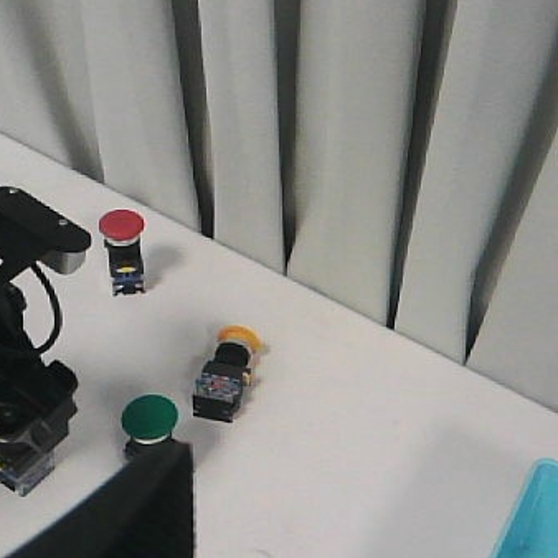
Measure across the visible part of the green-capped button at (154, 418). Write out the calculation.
Physical size ≈ 3.9 cm
Edges: (121, 418), (177, 418)
Size in the image = 177 - 121 = 56 px
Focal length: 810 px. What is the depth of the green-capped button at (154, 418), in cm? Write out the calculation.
Depth = focal length × physical size / size in the image = 810 × 3.9 / 56 = 56.4 cm
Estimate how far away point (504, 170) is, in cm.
60.6
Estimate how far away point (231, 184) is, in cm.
75.5
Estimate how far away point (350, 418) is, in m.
0.704
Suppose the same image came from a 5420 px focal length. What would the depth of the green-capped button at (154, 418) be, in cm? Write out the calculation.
Depth = focal length × physical size / size in the image = 5420 × 3.9 / 56 = 377.5 cm
